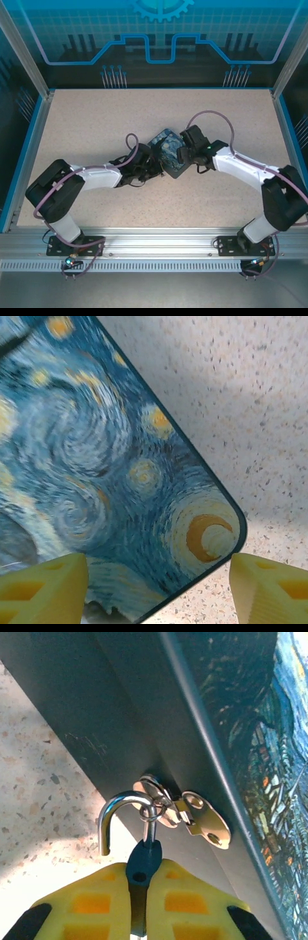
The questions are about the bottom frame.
Operator: I want to know how far the silver hooked shackle at pixel (104, 818) is from the camera.
[A] 9 centimetres [B] 4 centimetres
Robot: A
Operator: Need depth of the spot at (80, 842) from the camera.
[A] 12 centimetres [B] 46 centimetres [C] 23 centimetres [D] 6 centimetres
Robot: A
Operator: distance from camera to the brass hasp at pixel (202, 820)?
[A] 14 centimetres [B] 8 centimetres
Robot: B
Operator: What distance separates the spot at (23, 881) from the camera?
[A] 2 centimetres [B] 10 centimetres [C] 5 centimetres [D] 1 centimetre
Robot: B
Operator: Tell me: the spot at (175, 649) or the spot at (166, 876), which is nearer the camera?
[A] the spot at (175, 649) [B] the spot at (166, 876)
Robot: A
Operator: Camera-to-key at pixel (144, 861) range?
[A] 4 centimetres [B] 38 centimetres [C] 18 centimetres [D] 9 centimetres
Robot: D
Operator: How much distance separates the camera from the spot at (54, 871)?
[A] 19 centimetres [B] 33 centimetres [C] 11 centimetres
Robot: C
Operator: Estimate how far from the lens the spot at (64, 734) is.
[A] 5 centimetres [B] 10 centimetres
Robot: B
